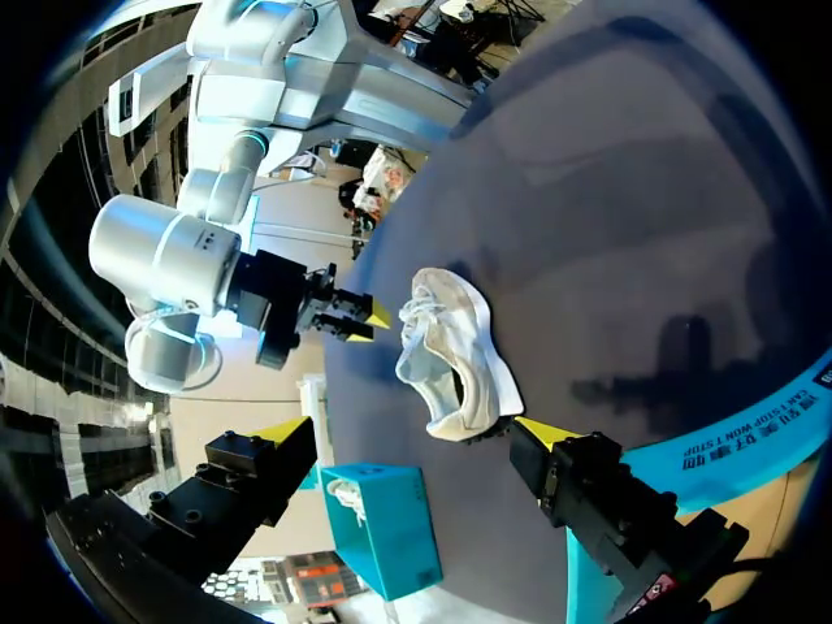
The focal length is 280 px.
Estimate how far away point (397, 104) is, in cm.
63.4
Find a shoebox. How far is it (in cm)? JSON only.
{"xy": [391, 551], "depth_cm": 39.1}
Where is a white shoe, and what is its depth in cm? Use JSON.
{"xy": [446, 332], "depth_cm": 35.0}
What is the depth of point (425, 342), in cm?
33.8
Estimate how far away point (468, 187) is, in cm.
44.5
